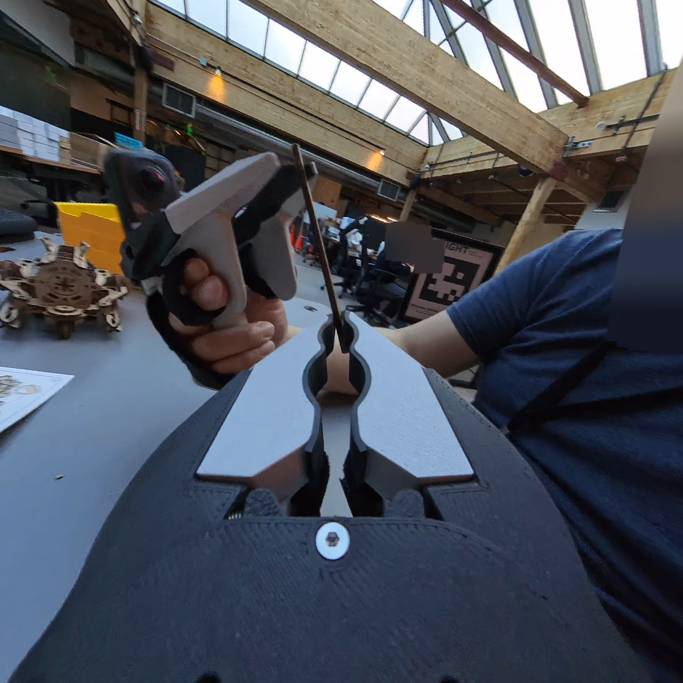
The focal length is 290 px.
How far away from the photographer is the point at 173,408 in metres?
0.266

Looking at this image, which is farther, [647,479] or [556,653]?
[647,479]

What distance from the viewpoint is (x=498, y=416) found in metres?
0.349

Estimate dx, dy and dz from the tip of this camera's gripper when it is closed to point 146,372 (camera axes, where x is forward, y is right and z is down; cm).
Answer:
(14.6, -20.3, 4.7)

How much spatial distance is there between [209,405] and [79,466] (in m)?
0.186

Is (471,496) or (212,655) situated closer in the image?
(212,655)

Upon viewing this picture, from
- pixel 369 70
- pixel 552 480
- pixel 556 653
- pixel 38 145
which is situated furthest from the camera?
pixel 369 70

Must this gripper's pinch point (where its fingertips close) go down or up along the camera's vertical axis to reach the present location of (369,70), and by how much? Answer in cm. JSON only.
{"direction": "up", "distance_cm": 343.8}

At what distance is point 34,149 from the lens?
224.4 cm

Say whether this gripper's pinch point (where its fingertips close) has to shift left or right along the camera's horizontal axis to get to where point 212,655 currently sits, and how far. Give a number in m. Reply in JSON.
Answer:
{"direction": "left", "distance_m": 0.017}

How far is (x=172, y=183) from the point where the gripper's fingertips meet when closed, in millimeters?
185

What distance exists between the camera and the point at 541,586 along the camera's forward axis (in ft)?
0.156

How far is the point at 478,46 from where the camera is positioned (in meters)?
4.963

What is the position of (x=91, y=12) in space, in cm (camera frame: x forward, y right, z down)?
(465.7, -406.7, -535.1)

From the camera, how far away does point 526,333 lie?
1.141ft

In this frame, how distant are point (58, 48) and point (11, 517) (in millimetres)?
7985

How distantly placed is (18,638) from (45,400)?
166 mm

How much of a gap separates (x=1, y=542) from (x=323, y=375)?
19.1 centimetres

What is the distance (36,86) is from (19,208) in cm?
296.3

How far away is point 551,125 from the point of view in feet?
14.430

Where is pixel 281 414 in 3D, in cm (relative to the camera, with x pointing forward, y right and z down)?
(8.0, -1.7, 2.0)

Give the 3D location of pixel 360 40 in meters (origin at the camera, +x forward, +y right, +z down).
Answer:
(3.461, 0.234, -3.642)

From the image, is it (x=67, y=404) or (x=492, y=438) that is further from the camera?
(x=67, y=404)

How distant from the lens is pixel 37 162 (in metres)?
2.286

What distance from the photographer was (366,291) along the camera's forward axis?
3177mm

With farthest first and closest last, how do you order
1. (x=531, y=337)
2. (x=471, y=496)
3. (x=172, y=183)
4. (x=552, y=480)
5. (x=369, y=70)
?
(x=369, y=70)
(x=531, y=337)
(x=552, y=480)
(x=172, y=183)
(x=471, y=496)

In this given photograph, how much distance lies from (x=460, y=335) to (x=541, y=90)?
6996mm
